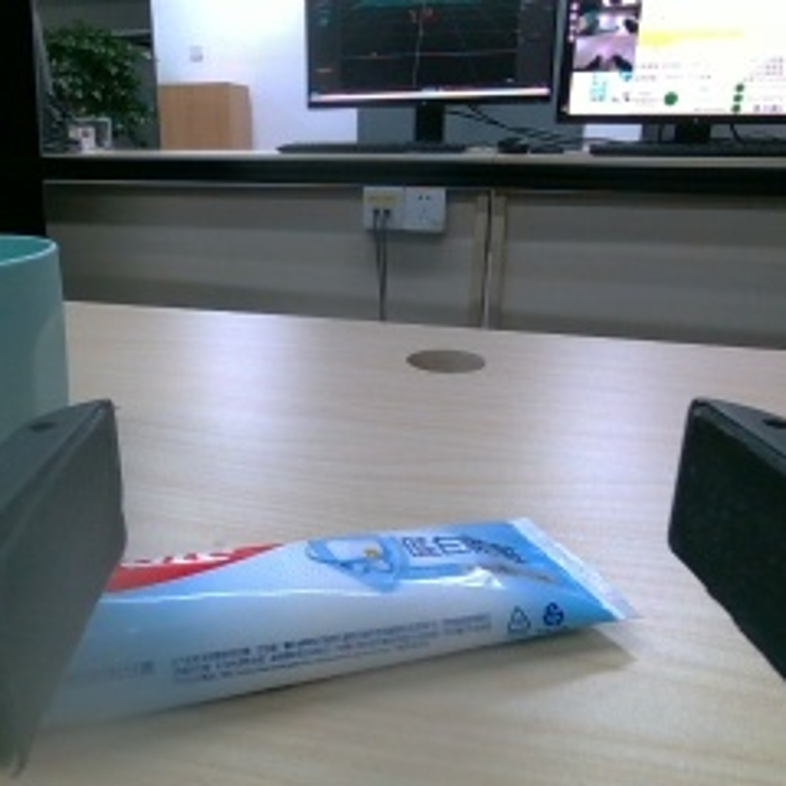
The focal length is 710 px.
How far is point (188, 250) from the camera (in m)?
1.603
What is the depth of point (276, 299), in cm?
158.4
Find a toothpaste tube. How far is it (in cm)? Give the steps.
Position in the image: (253, 617)
Edges: (316, 542), (341, 674)
Span in the image = sqrt((341 - 316)**2 + (674 - 542)**2) = 134 px
Actual span ~ 3.6 cm
Depth = focal length * actual span / span in the image = 710 * 3.6 / 134 = 19.1 cm
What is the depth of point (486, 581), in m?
0.199
